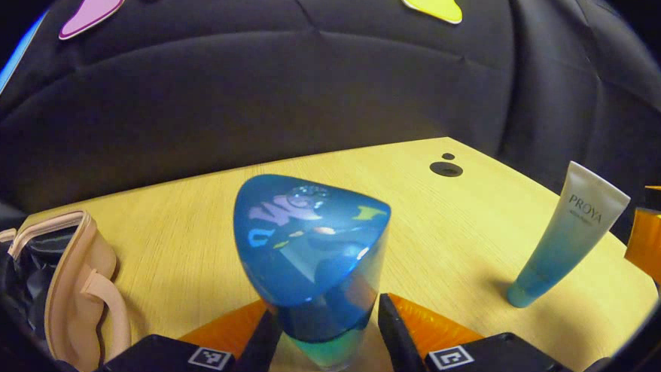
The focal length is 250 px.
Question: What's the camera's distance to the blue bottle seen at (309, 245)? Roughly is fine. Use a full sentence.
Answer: The blue bottle seen at (309, 245) has a depth from the camera of 6 cm.

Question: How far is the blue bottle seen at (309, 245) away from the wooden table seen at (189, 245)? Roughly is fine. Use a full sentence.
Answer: The actual distance between the blue bottle seen at (309, 245) and the wooden table seen at (189, 245) is close to 25 cm.

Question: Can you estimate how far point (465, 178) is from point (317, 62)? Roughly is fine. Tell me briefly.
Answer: Point (317, 62) and point (465, 178) sit about 30 cm from each other.

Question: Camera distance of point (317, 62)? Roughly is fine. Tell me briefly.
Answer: Looking through the camera, point (317, 62) is about 28 cm away.

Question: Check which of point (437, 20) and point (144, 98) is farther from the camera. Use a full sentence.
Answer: Of point (437, 20) and point (144, 98), the more remote from the camera is point (437, 20).

